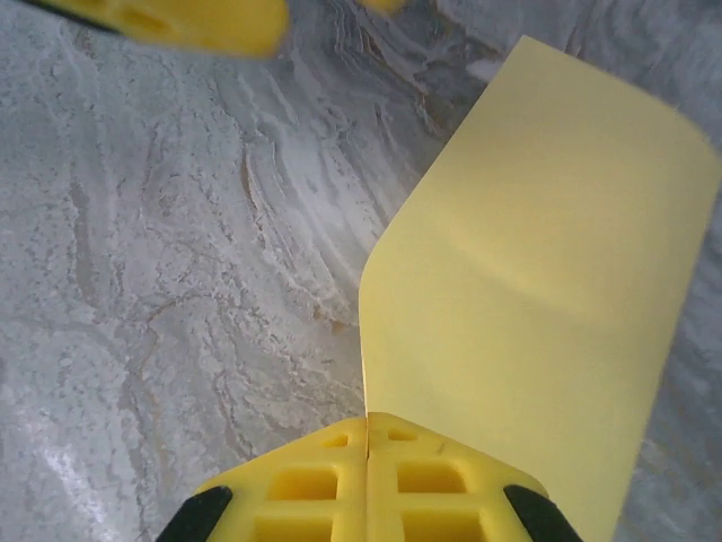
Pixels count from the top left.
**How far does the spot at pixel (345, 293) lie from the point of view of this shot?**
about 14.6 centimeters

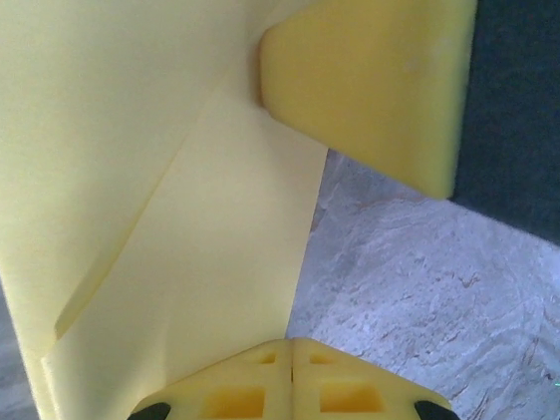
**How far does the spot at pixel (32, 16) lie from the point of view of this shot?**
about 5.4 centimeters

